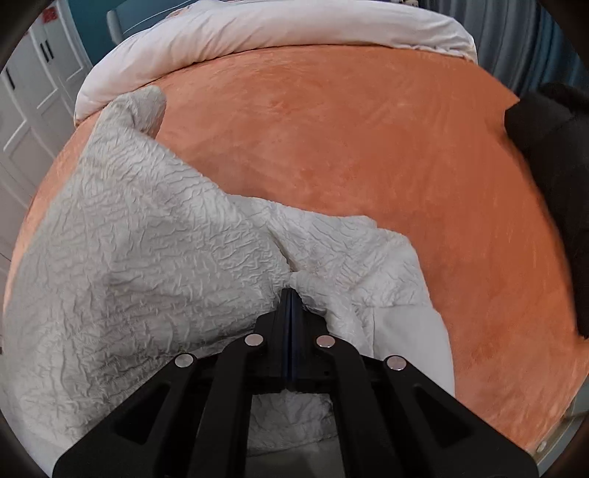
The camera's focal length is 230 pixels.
the surface at [348, 111] depth value = 262 millimetres.
range the surface at [361, 293] to the surface at [307, 131] = 199 millimetres.
farther object (the surface at [322, 193] | the surface at [307, 131]) = The surface at [307, 131].
the surface at [413, 193] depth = 190 millimetres.
further back: the surface at [361, 293] or the surface at [303, 360] = The surface at [361, 293].
the surface at [321, 195] range from camera = 194 millimetres.
3D distance between the surface at [348, 111] and the surface at [413, 193] = 151 millimetres.
